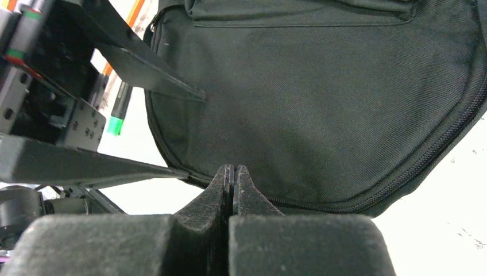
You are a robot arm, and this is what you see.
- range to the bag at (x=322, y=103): 22 cm
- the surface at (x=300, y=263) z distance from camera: 3 cm
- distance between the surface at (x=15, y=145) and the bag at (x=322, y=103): 21 cm
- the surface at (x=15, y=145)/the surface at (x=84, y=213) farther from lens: the surface at (x=84, y=213)
